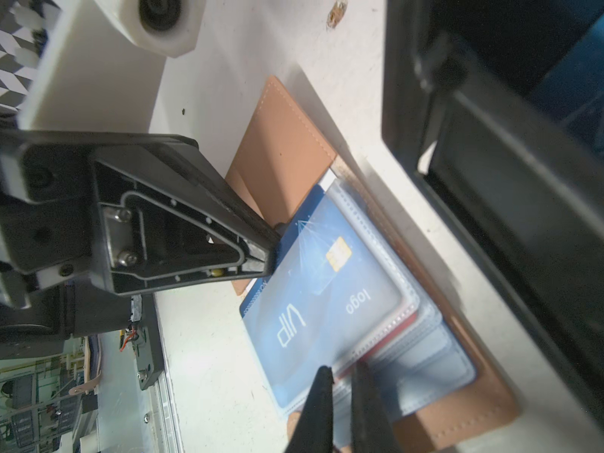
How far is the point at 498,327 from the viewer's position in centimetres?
7.0

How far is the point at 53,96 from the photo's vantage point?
0.364 feet

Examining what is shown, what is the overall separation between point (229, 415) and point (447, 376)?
152 millimetres

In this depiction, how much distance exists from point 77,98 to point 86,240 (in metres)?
0.059

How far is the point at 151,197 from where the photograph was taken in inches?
4.65

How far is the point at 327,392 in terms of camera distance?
79 mm

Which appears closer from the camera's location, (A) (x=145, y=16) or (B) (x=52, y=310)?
(A) (x=145, y=16)

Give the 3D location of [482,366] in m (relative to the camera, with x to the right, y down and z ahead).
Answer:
(0.053, 0.038, 0.070)

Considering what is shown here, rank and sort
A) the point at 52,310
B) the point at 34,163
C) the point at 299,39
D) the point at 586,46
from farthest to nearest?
the point at 52,310, the point at 299,39, the point at 34,163, the point at 586,46

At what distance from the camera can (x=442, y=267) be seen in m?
0.081

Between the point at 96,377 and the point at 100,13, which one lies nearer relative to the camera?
the point at 100,13

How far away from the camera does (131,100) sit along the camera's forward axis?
0.436 ft

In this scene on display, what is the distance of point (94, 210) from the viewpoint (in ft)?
0.405

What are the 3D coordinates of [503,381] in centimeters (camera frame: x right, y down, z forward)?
(5.8, 4.2, 6.8)

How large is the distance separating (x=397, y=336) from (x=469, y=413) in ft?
0.093

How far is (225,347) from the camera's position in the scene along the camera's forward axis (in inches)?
6.94

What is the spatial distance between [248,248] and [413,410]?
0.298 feet
